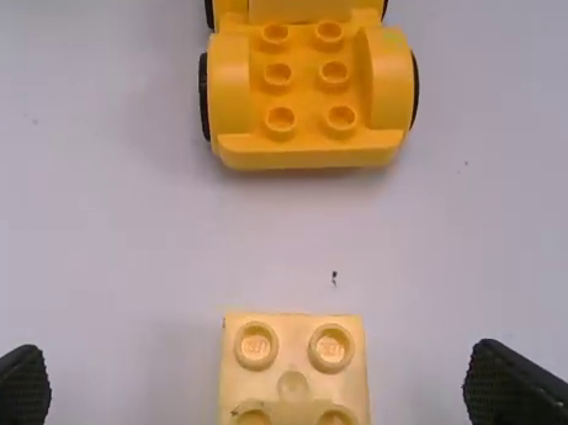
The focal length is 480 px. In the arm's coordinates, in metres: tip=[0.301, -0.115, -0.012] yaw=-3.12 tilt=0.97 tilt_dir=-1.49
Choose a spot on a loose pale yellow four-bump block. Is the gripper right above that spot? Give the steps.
Loose pale yellow four-bump block: at (293, 419)
Where the gripper would land: (261, 377)
Error right in the image ~ 0.006 m
Error up in the image ~ -0.009 m
Image right, in the arm's axes = (cos(yaw), sin(yaw)) = (cos(-3.12), sin(-3.12)) = (-1.000, -0.022)
Image up, in the arm's axes = (-sin(yaw), cos(yaw)) = (0.022, -1.000)
Move = error right * image right + error up * image up = 0.006 * (-1.000, -0.022) + (-0.009) * (0.022, -1.000) = (-0.006, 0.009) m
Goal = tip + move = (0.301, -0.115) + (-0.006, 0.009) = (0.295, -0.106) m
Distance to move = sqrt((-0.006)**2 + 0.009**2) = 0.011 m
Lined up (within 0.02 m)? 0.011 < 0.02, so yes
